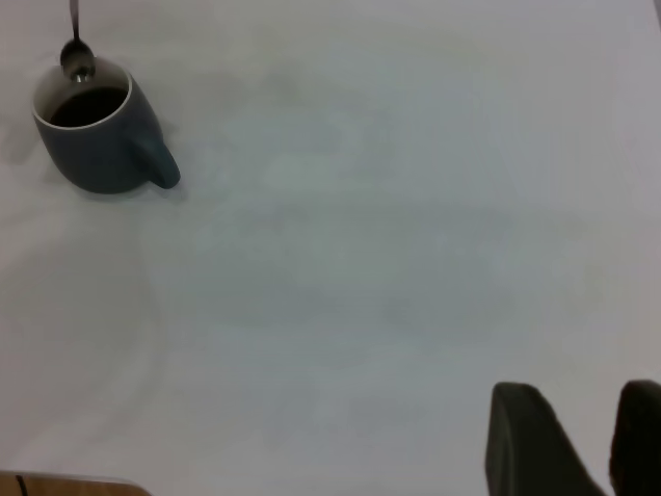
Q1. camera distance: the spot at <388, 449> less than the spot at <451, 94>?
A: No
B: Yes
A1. B

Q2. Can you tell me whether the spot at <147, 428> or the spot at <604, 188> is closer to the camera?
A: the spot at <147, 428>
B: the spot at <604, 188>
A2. A

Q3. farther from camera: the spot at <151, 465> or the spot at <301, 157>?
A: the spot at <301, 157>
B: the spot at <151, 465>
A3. A

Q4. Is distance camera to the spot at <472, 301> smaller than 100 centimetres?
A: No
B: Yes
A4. B

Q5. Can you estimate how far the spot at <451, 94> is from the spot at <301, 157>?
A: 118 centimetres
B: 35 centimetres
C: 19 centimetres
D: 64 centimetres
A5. C

